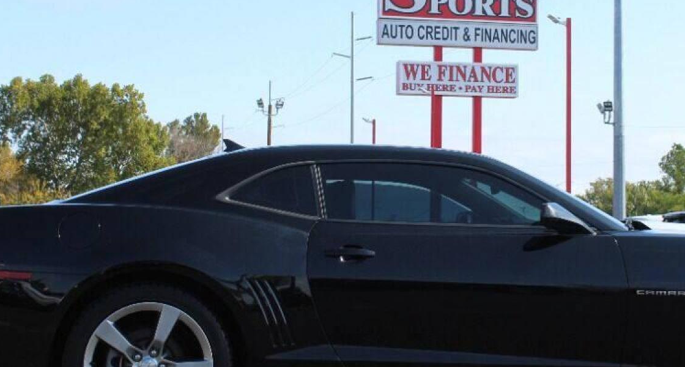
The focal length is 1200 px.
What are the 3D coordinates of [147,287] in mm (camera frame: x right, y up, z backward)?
(-851, -457, -5324)

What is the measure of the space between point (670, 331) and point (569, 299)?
0.49 meters

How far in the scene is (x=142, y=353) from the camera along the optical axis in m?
5.29

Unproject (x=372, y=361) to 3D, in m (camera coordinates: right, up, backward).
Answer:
(0.13, -0.78, -5.26)

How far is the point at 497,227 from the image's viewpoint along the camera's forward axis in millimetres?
5404

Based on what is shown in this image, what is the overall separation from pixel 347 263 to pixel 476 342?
26.3 inches

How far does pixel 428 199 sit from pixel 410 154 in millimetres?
246

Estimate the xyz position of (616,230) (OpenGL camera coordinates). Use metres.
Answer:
(1.25, -0.22, -5.42)

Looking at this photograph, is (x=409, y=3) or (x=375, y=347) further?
(x=409, y=3)

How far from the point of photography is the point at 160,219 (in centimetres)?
541

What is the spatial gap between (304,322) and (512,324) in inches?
36.1

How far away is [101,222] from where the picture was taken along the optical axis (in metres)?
5.43

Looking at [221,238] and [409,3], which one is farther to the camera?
[409,3]

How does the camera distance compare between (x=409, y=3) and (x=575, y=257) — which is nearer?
(x=575, y=257)

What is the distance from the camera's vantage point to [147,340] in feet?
17.5

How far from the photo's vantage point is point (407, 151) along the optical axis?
5.60 m

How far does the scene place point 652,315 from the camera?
529 cm

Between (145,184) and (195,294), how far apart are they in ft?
1.91

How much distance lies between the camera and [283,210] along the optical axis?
549cm

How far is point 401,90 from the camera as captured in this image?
85.6 ft

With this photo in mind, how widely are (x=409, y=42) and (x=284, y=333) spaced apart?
20.5 metres
